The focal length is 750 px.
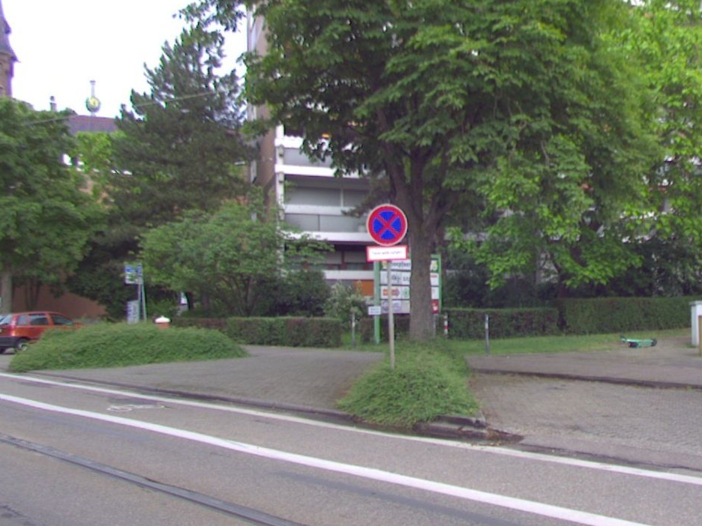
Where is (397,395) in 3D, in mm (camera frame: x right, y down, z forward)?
(663, 1810, 10472)

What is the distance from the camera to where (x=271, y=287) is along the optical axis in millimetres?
30973

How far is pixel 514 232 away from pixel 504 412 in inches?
568

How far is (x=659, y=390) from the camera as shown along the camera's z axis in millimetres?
11976

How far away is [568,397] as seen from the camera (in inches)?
464

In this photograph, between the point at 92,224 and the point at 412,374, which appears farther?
the point at 92,224

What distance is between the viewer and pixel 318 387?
1465cm

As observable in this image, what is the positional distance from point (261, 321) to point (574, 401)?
2066 centimetres

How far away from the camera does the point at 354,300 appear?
28895 millimetres

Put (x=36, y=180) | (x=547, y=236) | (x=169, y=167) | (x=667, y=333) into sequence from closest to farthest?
1. (x=547, y=236)
2. (x=667, y=333)
3. (x=36, y=180)
4. (x=169, y=167)

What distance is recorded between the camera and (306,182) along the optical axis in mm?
34247

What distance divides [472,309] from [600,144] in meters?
15.3

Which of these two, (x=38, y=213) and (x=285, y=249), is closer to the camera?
(x=285, y=249)

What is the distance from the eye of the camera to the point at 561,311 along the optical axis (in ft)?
83.9

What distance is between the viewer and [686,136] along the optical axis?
78.8ft

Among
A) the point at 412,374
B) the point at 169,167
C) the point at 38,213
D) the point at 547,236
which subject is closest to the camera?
the point at 412,374

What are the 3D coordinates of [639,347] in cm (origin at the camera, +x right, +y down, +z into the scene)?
(846, 241, 2092)

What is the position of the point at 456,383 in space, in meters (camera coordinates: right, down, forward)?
(1.50, 1.67, 10.55)

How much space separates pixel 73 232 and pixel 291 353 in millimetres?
16021

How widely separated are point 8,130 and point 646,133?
95.0ft

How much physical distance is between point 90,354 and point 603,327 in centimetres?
1624

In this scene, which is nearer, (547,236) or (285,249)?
(547,236)

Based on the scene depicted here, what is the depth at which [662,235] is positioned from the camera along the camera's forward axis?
90.0 feet
